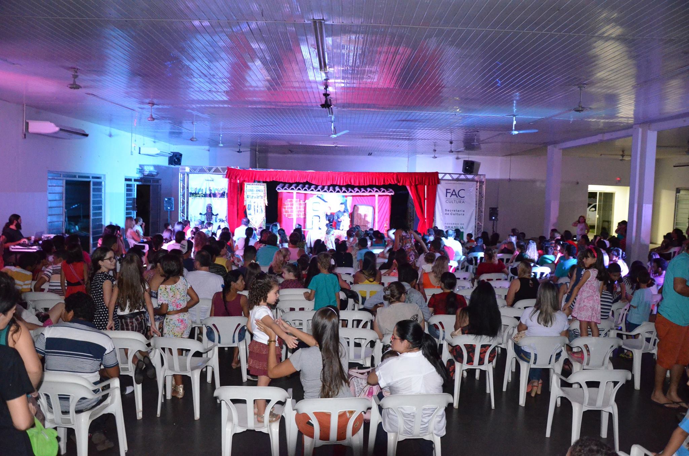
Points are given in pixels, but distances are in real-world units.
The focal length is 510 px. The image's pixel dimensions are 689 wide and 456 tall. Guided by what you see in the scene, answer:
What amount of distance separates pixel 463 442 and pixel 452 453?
0.23 metres

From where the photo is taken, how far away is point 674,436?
2.30 m

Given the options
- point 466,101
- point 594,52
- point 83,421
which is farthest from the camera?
point 466,101

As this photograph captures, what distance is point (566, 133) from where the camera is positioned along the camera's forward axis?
1201cm

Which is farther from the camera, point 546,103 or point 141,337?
point 546,103

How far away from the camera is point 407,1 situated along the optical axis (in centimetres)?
423

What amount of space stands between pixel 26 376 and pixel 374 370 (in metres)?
2.05

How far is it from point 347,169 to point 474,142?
597 cm

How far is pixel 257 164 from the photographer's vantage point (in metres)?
18.2

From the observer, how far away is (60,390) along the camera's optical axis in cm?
306

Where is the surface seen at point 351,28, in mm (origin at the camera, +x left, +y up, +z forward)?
(-66, 1921, 4934)

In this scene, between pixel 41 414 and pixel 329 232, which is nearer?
pixel 41 414

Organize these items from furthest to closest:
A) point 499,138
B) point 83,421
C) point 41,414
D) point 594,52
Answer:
point 499,138
point 594,52
point 83,421
point 41,414

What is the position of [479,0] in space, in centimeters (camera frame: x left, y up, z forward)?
(-109, 184, 414)

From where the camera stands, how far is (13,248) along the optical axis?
8.24 meters

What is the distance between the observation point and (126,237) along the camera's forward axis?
12.1 m

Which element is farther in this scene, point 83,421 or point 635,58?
point 635,58

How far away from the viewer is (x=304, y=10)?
446 centimetres

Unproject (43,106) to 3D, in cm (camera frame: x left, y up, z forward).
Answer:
(577, 233, 982)

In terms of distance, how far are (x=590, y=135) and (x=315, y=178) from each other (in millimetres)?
7103

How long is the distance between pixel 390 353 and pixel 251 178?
1095 cm

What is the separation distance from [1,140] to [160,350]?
6839 millimetres

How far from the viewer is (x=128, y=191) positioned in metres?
14.7
